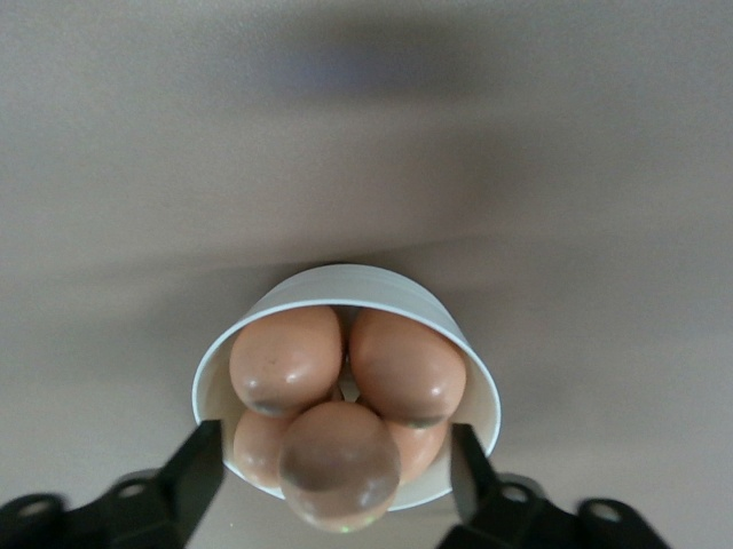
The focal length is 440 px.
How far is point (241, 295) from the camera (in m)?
0.201
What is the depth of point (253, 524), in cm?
30.2
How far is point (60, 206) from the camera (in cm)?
18.2
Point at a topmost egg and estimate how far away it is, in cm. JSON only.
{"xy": [340, 463], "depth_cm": 14.4}
